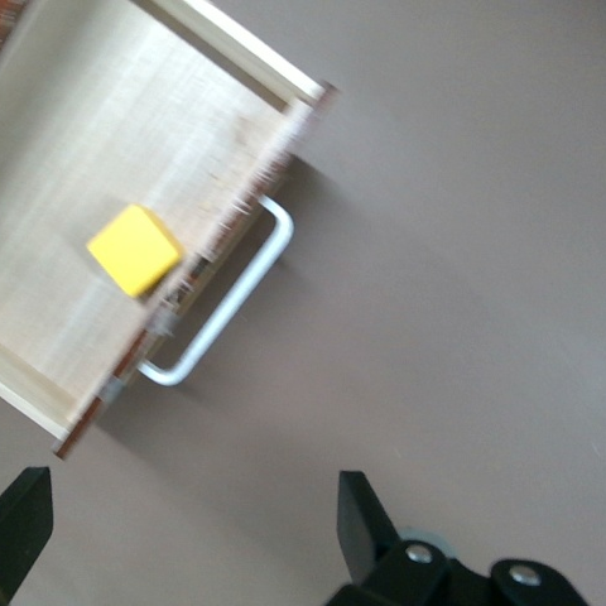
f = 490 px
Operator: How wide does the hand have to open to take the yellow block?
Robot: 54 mm
